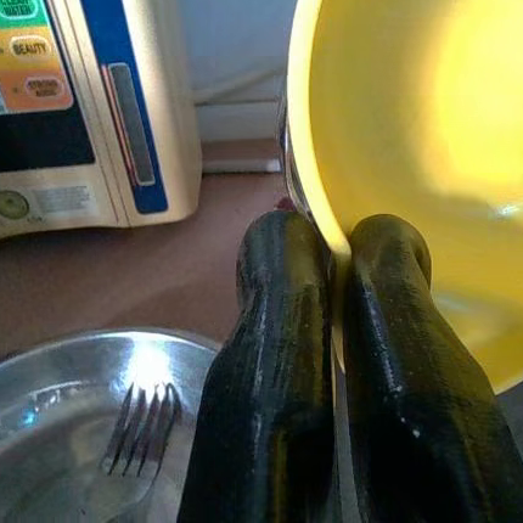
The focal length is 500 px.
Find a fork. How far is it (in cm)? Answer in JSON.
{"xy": [118, 493], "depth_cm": 18.7}
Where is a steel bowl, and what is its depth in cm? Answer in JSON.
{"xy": [7, 446], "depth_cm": 19.2}
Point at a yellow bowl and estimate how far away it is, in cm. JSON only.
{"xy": [483, 88], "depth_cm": 13.3}
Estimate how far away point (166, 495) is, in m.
0.187
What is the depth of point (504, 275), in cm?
13.5
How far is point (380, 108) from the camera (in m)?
0.125
